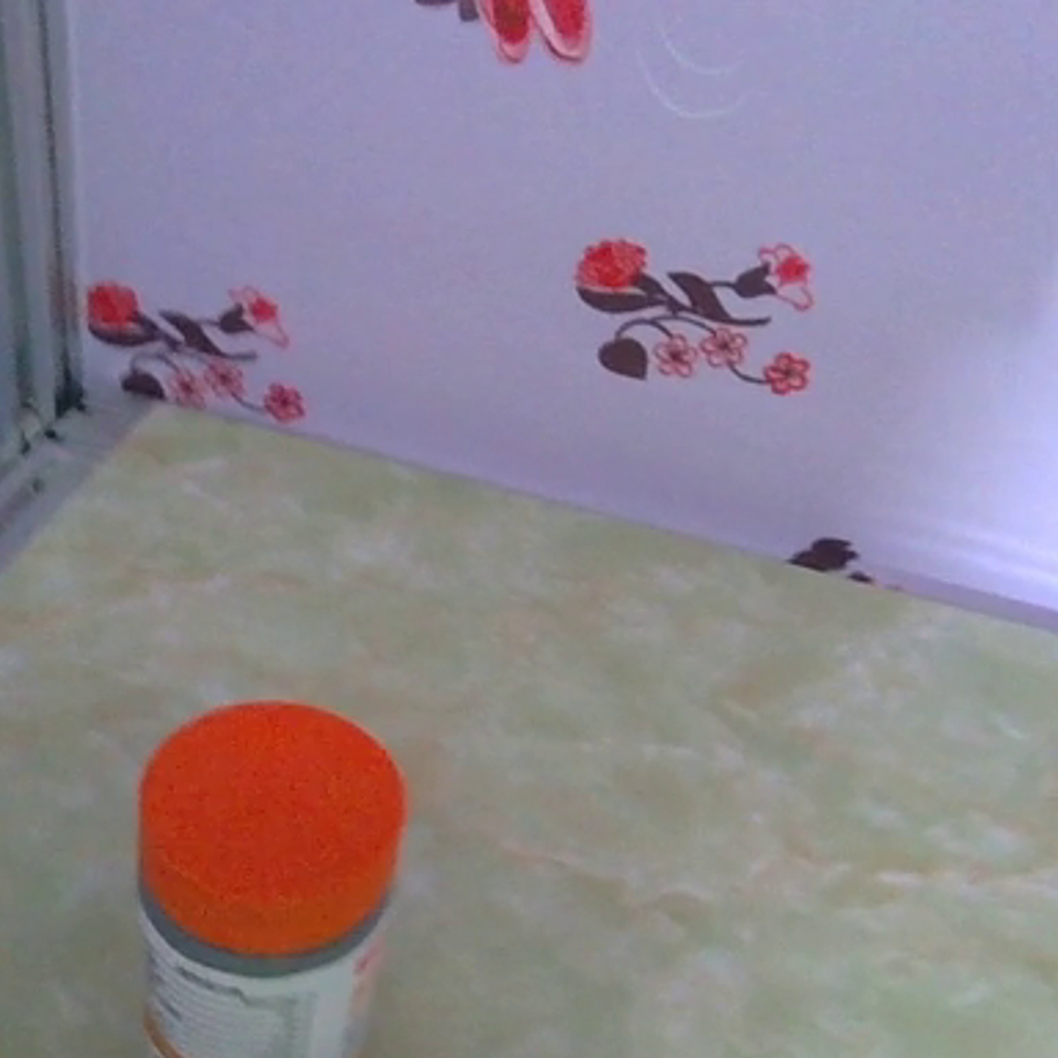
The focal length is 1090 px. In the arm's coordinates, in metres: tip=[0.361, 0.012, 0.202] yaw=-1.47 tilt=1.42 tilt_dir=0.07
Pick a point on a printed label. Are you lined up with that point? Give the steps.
Printed label: at (260, 1026)
Where the gripper would land if lowered vertically: below the image
Error right in the image ≈ -0.030 m
Error up in the image ≈ 0.070 m
Image right, in the arm's axes = (cos(yaw), sin(yaw)) = (cos(-1.47), sin(-1.47)) = (0.101, -0.995)
Image up, in the arm's axes = (-sin(yaw), cos(yaw)) = (0.995, 0.101)
Move = error right × image right + error up × image up = -0.030 × (0.101, -0.995) + 0.070 × (0.995, 0.101) = (0.067, 0.037) m
New position = tip + move = (0.361, 0.012) + (0.067, 0.037) = (0.428, 0.049) m
Length of the move = √(0.067² + 0.037²) = 0.077 m
Lined up (within 0.02 m)? 0.077 ≥ 0.02, so no
